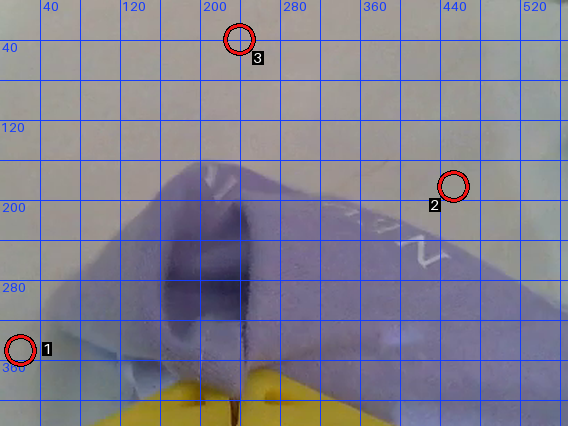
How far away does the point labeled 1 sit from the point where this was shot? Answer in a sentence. The point labeled 1 sits about 30.0 centimeters away.
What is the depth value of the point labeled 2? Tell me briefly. Estimated at 50.3 centimeters.
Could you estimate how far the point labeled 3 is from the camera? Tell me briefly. Roughly 47.3 centimeters.
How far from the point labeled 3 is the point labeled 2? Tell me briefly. About 23.0 centimeters, straight-line.
